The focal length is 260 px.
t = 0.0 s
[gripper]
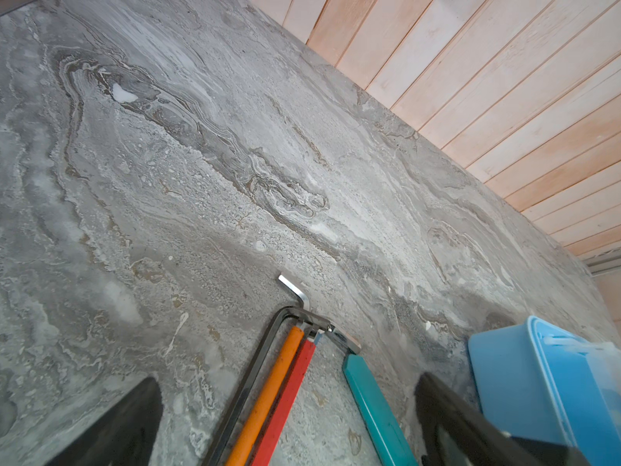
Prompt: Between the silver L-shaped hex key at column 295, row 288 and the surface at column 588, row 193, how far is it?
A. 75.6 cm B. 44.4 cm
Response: A.

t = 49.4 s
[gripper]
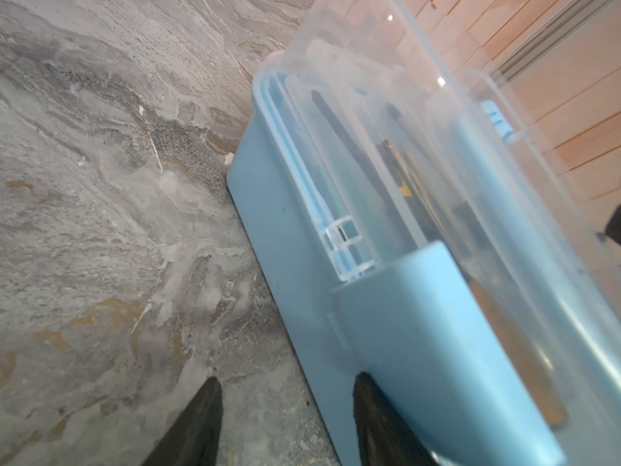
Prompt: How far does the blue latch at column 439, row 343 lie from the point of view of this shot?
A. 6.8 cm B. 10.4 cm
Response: A.

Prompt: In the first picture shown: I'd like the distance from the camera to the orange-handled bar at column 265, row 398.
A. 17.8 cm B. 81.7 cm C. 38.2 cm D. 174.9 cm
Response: A.

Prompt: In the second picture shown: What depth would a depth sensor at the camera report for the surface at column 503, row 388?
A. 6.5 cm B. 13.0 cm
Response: A.

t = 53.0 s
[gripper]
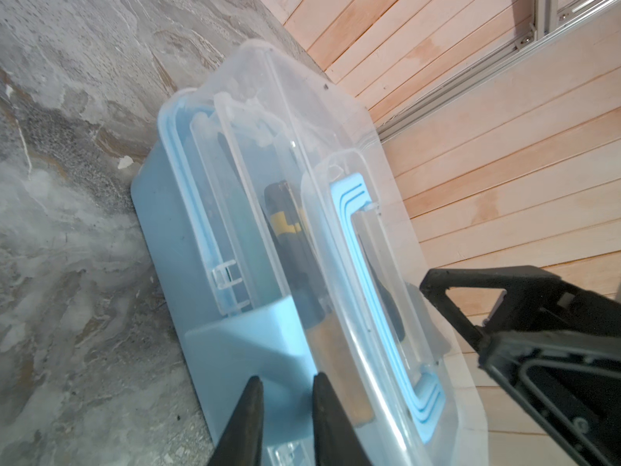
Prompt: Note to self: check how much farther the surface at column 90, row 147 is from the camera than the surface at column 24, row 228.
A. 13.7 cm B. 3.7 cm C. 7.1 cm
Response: B.

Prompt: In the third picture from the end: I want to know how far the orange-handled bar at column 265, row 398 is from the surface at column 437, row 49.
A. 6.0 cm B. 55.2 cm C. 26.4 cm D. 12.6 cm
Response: B.

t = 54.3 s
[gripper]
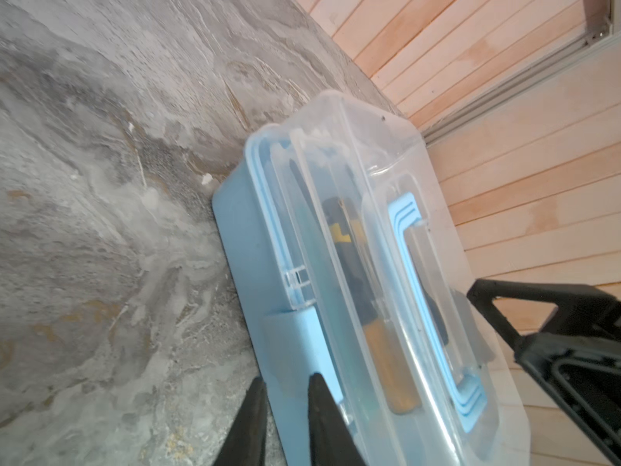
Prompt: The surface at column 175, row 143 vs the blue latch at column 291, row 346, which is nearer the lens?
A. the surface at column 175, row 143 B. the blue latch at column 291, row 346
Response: B.

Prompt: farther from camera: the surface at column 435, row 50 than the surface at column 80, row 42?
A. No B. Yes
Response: B.

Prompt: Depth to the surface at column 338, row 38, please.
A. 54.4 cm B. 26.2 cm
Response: A.

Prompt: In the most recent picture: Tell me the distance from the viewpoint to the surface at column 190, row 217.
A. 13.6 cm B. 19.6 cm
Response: B.

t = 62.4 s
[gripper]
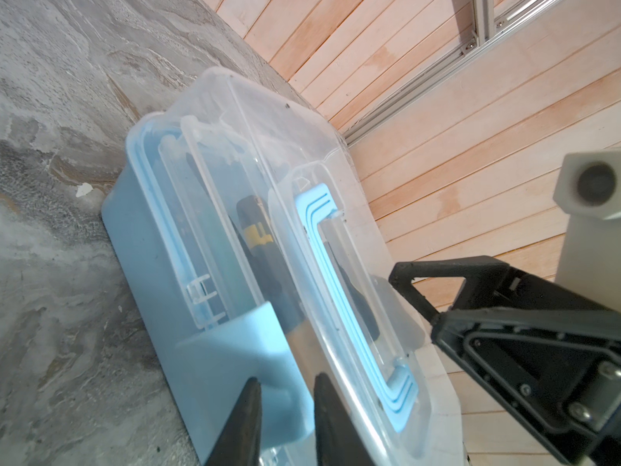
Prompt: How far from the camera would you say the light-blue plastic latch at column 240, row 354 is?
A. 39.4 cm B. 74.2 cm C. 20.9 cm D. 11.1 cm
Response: D.

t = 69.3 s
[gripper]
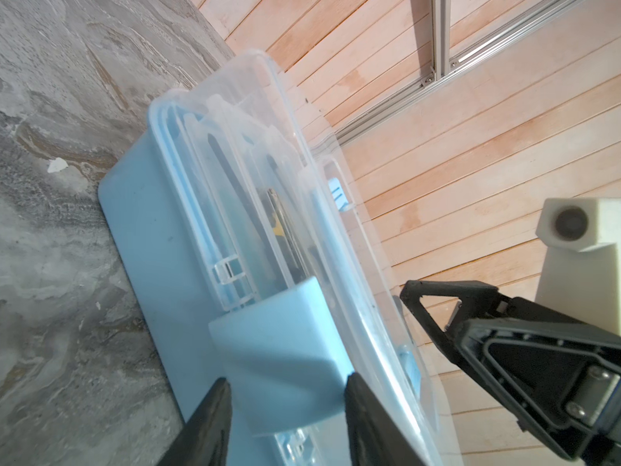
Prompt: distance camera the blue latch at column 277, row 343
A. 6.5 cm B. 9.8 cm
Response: B.

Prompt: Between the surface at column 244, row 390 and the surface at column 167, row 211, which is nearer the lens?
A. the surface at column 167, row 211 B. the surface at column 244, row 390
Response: B.

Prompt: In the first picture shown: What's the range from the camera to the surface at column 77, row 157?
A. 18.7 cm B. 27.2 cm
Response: A.

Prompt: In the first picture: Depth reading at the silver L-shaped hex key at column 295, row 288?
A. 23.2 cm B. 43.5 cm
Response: A.

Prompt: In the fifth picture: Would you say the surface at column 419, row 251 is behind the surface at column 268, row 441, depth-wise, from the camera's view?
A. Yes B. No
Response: A.

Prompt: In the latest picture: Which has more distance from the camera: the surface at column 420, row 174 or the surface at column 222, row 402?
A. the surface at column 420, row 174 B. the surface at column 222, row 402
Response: A.

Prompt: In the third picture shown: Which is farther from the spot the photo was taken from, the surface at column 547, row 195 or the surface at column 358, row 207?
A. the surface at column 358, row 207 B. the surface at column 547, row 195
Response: B.

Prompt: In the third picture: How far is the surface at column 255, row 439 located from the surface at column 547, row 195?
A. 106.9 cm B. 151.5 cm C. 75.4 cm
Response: C.

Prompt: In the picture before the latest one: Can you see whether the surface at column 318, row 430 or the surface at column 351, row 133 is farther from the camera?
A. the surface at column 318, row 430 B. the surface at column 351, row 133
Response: B.

